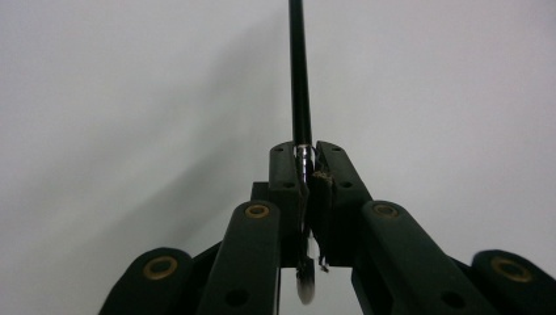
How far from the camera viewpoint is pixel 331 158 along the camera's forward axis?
96 millimetres

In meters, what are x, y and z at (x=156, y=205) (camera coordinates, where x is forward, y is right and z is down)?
(0.176, -0.075, 0.029)

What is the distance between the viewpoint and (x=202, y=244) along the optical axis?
174 mm

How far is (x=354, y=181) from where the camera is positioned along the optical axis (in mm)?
84

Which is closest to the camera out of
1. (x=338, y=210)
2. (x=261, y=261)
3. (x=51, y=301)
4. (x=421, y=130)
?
(x=261, y=261)

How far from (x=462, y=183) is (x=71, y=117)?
26.7 cm

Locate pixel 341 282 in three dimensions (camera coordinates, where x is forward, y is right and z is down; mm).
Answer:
(179, 40, 79)

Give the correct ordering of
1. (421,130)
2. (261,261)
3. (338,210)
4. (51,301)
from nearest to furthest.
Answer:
(261,261) → (338,210) → (51,301) → (421,130)

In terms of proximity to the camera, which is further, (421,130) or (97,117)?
(421,130)

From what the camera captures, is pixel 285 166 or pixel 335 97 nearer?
pixel 285 166

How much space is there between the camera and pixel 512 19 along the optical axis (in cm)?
23.3

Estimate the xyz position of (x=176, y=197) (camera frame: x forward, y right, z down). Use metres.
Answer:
(0.178, -0.064, 0.025)

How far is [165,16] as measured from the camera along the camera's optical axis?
201mm

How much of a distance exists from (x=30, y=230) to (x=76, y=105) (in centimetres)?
8.0

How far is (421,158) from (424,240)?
15.6 centimetres

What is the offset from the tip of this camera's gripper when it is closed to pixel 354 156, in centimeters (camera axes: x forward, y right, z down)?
(8.2, 4.3, -0.8)

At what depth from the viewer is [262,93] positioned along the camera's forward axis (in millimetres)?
197

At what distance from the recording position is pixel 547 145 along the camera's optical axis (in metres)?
0.214

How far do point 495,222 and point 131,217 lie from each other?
24.3 cm

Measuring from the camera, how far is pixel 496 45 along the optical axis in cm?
22.6

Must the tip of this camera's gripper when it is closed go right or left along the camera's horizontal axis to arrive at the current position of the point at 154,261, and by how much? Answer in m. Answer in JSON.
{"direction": "left", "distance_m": 0.035}

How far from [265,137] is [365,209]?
0.411ft

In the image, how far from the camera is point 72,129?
179 mm

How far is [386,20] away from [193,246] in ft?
0.706

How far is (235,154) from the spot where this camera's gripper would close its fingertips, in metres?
0.083

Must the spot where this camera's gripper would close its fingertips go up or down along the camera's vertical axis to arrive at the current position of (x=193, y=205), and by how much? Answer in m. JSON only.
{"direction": "down", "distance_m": 0.022}

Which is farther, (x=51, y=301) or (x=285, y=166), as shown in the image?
(x=51, y=301)
